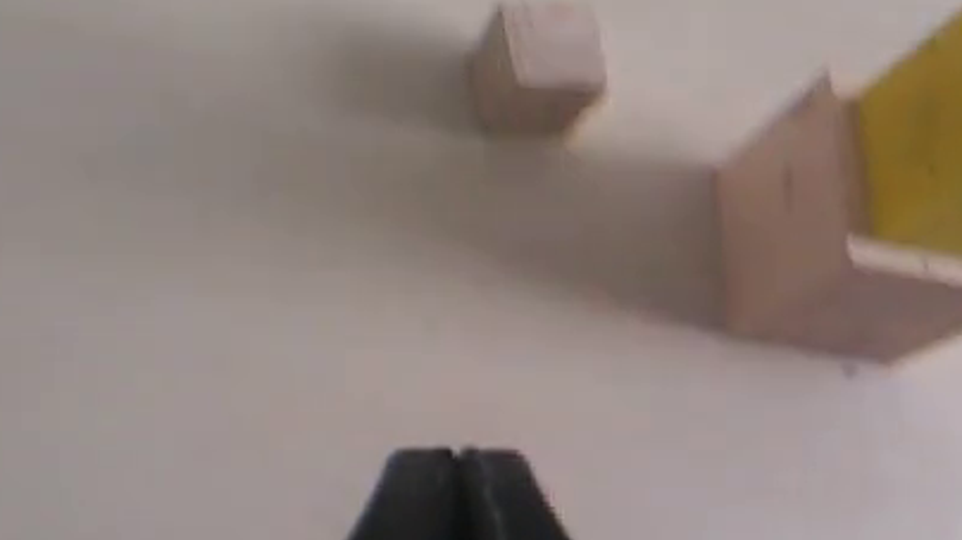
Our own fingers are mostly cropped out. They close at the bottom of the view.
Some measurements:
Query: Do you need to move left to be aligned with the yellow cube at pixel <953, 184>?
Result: nope
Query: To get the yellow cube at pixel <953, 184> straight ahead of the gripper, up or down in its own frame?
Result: down
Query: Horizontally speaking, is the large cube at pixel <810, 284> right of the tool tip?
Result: yep
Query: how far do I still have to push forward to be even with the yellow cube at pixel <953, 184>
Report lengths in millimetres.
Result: 241
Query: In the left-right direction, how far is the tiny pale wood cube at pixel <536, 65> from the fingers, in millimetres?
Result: right 28
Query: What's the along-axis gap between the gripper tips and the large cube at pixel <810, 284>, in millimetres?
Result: 273
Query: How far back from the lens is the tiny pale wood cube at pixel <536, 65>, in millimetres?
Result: 434
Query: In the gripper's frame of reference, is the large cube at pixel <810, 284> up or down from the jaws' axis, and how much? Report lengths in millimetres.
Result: down 90
